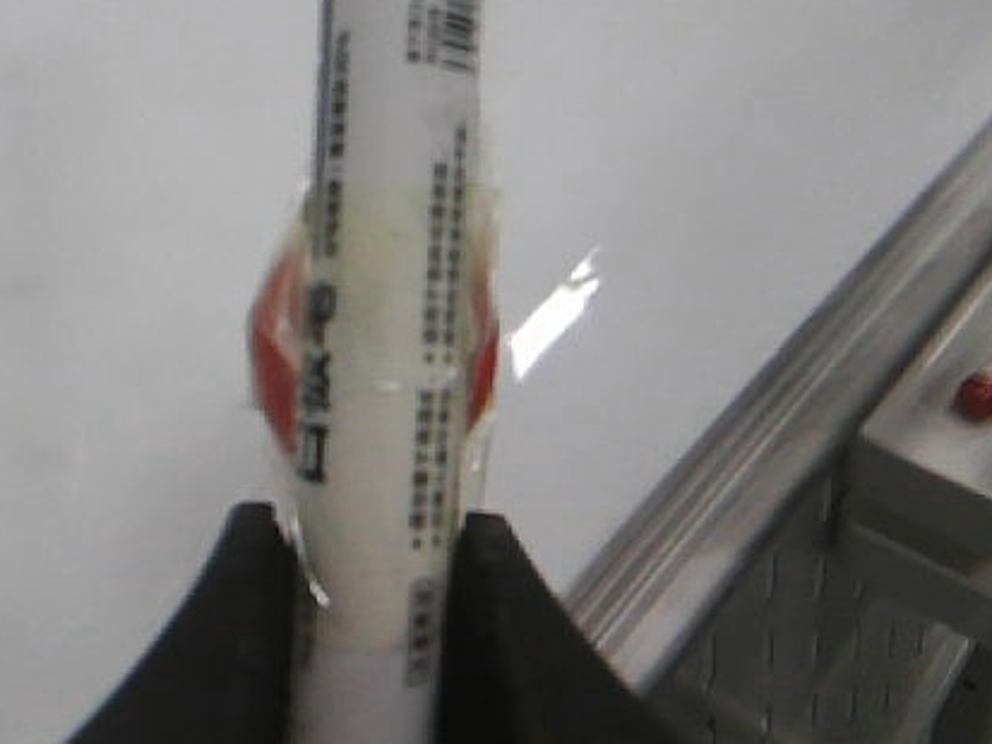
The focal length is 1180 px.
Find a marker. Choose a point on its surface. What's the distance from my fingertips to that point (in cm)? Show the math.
Where the fingertips would meet: pixel (366, 598), depth ≈ 11.6 cm
Marker: pixel (387, 334), depth ≈ 10.3 cm
Forward = object depth - fingertip depth = 10.3 - 11.6 = -1.3 cm
Right of the fingertips ≈ 0.2 cm
Down from the fingertips ≈ -2.7 cm
Straight-line distance = sqrt(forward^2 + right^2 + down^2) = sqrt((-1.3)^2 + 0.2^2 + (-2.7)^2) = 3.0 cm
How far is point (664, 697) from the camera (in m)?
0.192
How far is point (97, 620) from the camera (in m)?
0.163
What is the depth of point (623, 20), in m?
0.238
